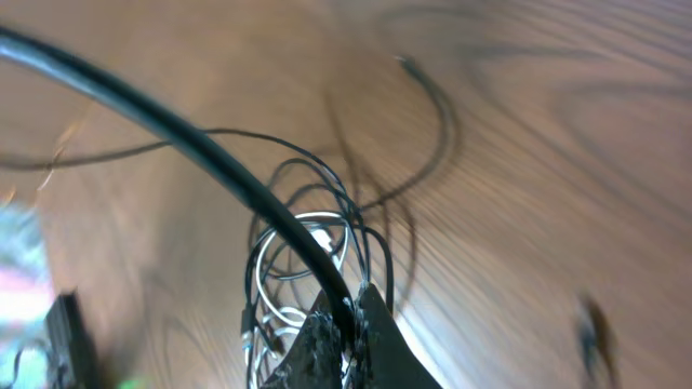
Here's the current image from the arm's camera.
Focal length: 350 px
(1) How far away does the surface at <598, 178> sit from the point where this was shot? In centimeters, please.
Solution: 24.6 centimeters.
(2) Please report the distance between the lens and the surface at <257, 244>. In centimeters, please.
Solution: 37.8 centimeters.
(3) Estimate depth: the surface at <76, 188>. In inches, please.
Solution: 28.1 inches.
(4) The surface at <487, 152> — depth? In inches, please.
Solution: 11.5 inches.
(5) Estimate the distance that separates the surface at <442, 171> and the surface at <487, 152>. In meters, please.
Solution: 0.039 meters.
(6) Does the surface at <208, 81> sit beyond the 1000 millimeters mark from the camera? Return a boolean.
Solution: False
